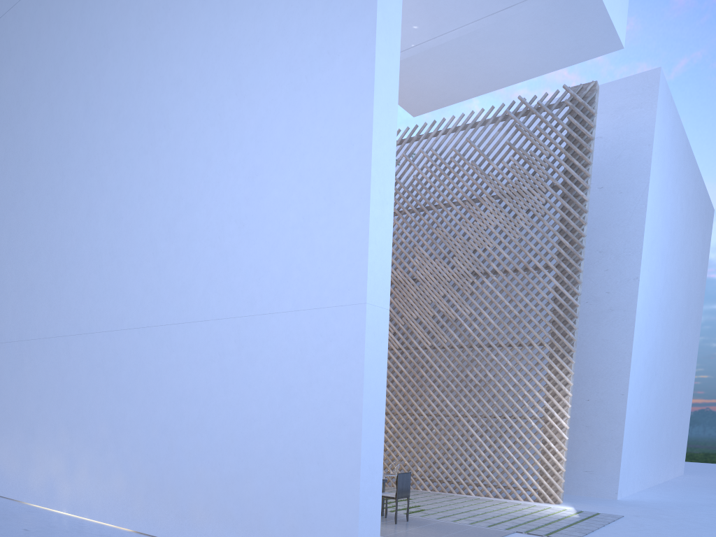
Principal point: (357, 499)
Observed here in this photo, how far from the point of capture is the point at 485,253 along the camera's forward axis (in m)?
7.42

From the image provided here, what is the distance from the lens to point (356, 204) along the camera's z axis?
266 centimetres

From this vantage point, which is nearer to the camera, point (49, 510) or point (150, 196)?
point (150, 196)

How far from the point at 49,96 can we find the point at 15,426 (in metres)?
2.55

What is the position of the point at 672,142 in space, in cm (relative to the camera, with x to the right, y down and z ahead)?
(375, -427, 687)

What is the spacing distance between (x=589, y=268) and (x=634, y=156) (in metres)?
1.19

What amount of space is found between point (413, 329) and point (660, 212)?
3.23m

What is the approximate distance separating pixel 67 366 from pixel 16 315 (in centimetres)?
94

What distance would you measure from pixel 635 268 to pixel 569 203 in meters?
1.16

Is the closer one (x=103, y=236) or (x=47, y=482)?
(x=103, y=236)

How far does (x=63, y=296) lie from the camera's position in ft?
14.2

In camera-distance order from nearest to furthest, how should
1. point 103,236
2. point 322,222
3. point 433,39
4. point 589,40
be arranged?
1. point 322,222
2. point 103,236
3. point 433,39
4. point 589,40

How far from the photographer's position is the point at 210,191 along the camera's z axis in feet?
10.7

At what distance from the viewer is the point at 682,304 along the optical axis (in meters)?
8.58

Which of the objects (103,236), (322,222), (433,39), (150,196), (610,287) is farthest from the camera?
(610,287)

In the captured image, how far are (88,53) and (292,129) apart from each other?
2.11m

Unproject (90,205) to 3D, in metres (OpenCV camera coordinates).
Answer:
(-1.86, -2.05, 4.00)

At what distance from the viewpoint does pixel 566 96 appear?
6.65 metres

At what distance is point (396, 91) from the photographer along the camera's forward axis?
2678mm

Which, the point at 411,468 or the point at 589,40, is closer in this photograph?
the point at 589,40

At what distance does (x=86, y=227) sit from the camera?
13.3ft

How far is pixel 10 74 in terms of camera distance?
14.8 feet

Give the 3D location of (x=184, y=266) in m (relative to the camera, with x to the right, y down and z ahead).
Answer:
(-1.04, -1.40, 3.45)
